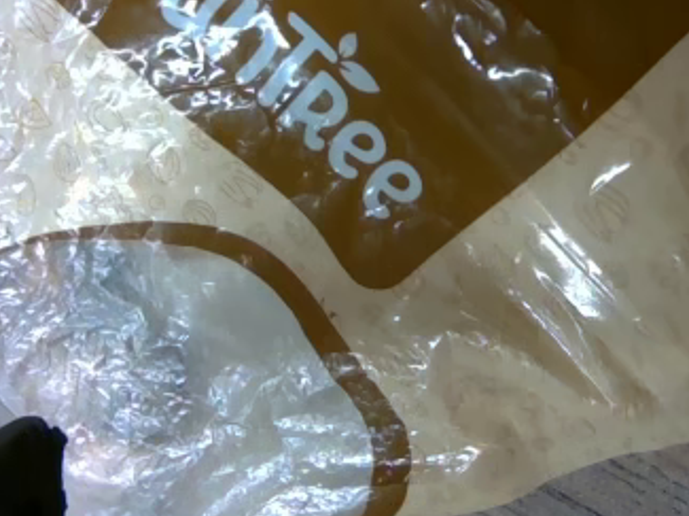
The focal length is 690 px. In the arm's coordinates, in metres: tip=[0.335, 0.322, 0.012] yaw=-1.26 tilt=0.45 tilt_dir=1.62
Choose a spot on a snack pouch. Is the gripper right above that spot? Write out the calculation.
Snack pouch: pixel (376, 190)
Spot straight below the gripper: (454, 407)
Gap right in the picture ≈ -0.012 m
Gap up in the picture ≈ 0.033 m
Picture right, in the arm's axes = (cos(yaw), sin(yaw)) = (cos(-1.26), sin(-1.26)) = (0.306, -0.952)
Picture up, in the arm's axes = (-sin(yaw), cos(yaw)) = (0.952, 0.306)
Move = gap right × picture right + gap up × picture up = -0.012 × (0.306, -0.952) + 0.033 × (0.952, 0.306) = (0.028, 0.022) m
Goal = tip + move = (0.335, 0.322) + (0.028, 0.022) = (0.363, 0.344) m
Distance to move = √(0.028² + 0.022²) = 0.036 m
Lined up (within 0.02 m)? 0.036 ≥ 0.02, so no
